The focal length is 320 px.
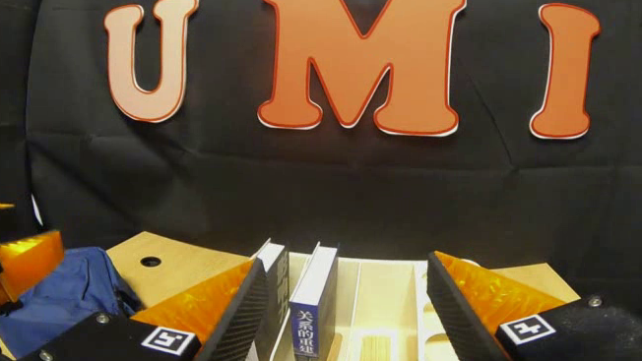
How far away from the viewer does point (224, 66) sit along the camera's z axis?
1.810 feet

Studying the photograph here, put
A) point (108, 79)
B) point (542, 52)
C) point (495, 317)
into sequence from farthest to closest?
point (108, 79) → point (542, 52) → point (495, 317)

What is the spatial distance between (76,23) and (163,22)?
37.3 centimetres

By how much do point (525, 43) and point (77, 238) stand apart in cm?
132.8

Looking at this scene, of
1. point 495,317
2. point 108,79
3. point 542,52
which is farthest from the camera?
point 108,79

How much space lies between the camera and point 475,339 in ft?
0.272

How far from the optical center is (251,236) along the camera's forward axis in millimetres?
724

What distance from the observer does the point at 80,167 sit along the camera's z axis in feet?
2.429

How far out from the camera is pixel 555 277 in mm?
577

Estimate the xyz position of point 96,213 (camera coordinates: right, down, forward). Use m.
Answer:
(-0.699, 0.160, 0.810)

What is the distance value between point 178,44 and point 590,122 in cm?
87.7

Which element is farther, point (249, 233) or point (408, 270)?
point (249, 233)

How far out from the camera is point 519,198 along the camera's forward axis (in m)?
0.551

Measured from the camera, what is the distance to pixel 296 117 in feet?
1.809

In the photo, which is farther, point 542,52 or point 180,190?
point 180,190

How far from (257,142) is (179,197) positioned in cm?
28.8

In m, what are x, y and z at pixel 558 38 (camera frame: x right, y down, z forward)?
(0.454, -0.276, 0.415)

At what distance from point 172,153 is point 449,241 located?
0.636 meters

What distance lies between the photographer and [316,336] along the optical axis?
327 mm

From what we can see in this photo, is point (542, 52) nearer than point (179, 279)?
Yes

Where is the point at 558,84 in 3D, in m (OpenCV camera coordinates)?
(0.450, -0.180, 0.447)

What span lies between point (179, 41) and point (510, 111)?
2.198 ft

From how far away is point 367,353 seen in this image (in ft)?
1.543
